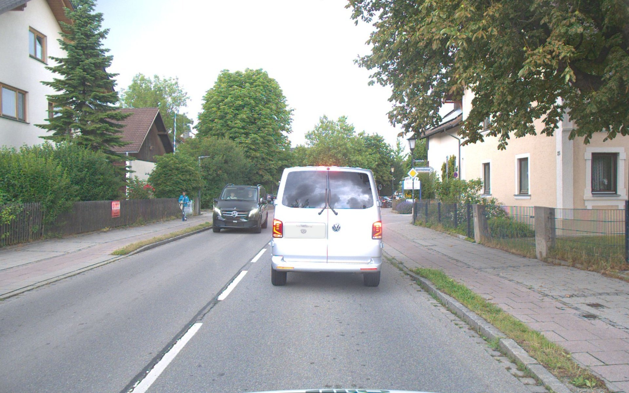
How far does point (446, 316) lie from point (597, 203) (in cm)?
1344

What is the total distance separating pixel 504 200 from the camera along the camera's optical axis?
22.4 meters

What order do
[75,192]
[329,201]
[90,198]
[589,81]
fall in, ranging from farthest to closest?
[90,198], [75,192], [589,81], [329,201]

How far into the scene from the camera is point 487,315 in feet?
20.5

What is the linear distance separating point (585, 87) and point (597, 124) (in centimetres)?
108

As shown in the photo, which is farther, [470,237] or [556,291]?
[470,237]

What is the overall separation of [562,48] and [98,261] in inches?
397

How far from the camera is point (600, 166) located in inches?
726

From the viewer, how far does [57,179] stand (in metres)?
15.5

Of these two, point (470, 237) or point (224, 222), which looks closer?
point (470, 237)

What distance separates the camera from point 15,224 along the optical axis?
45.2 feet

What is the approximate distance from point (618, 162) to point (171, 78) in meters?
46.0

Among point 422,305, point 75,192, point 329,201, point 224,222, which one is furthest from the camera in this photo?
point 224,222

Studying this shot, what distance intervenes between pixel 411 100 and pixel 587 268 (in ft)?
16.7

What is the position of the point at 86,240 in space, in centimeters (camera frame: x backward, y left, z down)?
(-1607, 709, 137)

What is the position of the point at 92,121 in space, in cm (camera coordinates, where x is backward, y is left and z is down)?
(-2176, 933, -282)

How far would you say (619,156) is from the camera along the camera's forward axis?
17.9m

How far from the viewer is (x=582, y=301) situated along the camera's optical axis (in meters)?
7.05

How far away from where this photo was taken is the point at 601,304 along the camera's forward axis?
685 centimetres

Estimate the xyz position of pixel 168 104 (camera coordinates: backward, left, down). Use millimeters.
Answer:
(-51855, 14801, -8248)

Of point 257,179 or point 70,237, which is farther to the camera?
point 257,179

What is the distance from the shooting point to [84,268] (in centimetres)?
1094

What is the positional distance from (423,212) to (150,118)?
3192cm
